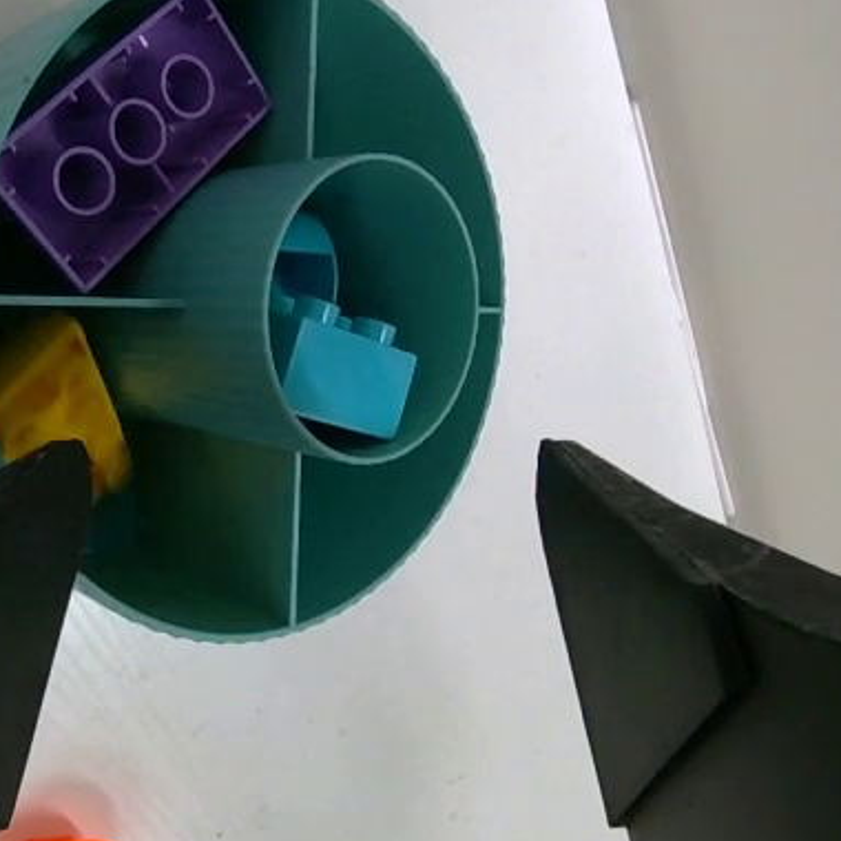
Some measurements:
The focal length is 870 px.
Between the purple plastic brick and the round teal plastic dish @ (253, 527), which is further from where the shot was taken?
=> the round teal plastic dish
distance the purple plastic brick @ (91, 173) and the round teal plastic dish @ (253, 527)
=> 8.8 cm
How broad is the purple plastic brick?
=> 3.1 cm
